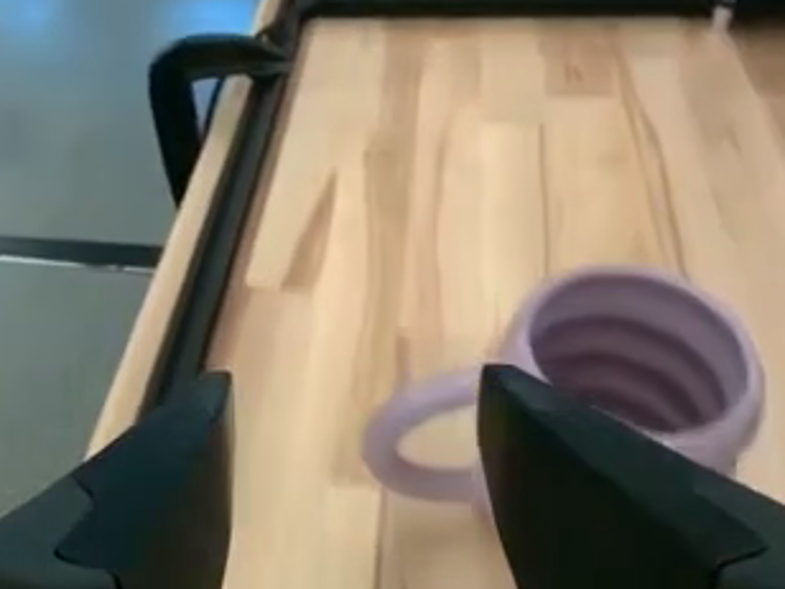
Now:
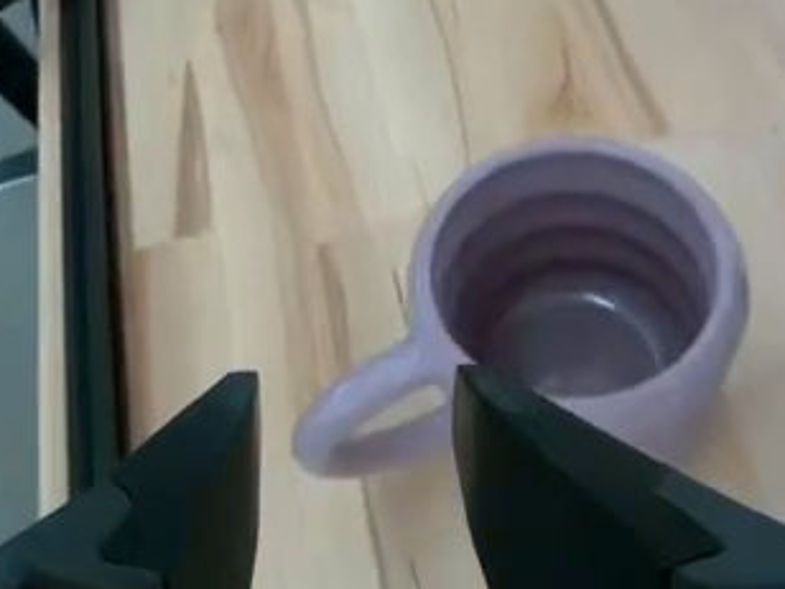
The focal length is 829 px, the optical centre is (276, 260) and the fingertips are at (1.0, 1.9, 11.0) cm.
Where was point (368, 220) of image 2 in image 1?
[445, 329]
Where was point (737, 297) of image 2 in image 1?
[752, 415]
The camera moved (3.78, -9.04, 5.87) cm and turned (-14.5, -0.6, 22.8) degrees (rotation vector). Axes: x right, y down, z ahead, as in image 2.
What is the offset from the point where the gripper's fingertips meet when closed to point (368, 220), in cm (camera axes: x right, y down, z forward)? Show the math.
Same point in image 1: (445, 329)
Lens distortion: small
With the camera's turn undone = (445, 329) rotated by (14.5, 0.6, -22.8) degrees = (429, 48)
Shift in y = 48 − 220 = -172 px
Pixels from centre = 48 − 260 = -212 px
Depth = (focal length × move down − pixels from centre × move ahead) / shift = (829 × (-9.04) − (-212) × 5.87) / (-172) = (-7494.16 − (-1244.44)) / (-172) = -6249.72 / (-172) = 36.3 cm
Right of the camera = (x − centre x) × depth / focal length = (368 − 276) × 36.3 / 829 = 4.0 cm
Down from the camera = (y − centre y) × depth / focal length = (220 − 260) × 36.3 / 829 = -1.8 cm
Offset = (right, down, depth) − fingertips = (4.0, -1.8, 36.3) − (1.0, 1.9, 11.0) = (3.0, -3.7, 25.3) cm
Would the fingertips close on that exact spot? no
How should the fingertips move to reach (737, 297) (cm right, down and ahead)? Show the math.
Same point in image 1: (752, 415)
Lens distortion: small
With the camera's turn undone = (752, 415) rotated by (14.5, 0.6, -22.8) degrees = (752, 7)
Shift in y = 7 − 297 = -290 px
Pixels from centre = 7 − 260 = -253 px
Depth = (focal length × move down − pixels from centre × move ahead) / shift = (829 × (-9.04) − (-253) × 5.87) / (-290) = (-7494.16 − (-1485.11)) / (-290) = -6009.05 / (-290) = 20.7 cm
Right of the camera = (x − centre x) × depth / focal length = (737 − 276) × 20.7 / 829 = 11.5 cm
Down from the camera = (y − centre y) × depth / focal length = (297 − 260) × 20.7 / 829 = 0.9 cm
Offset = (right, down, depth) − fingertips = (11.5, 0.9, 20.7) − (1.0, 1.9, 11.0) = (10.5, -1.0, 9.7) cm
Would the fingertips close on that exact spot? no
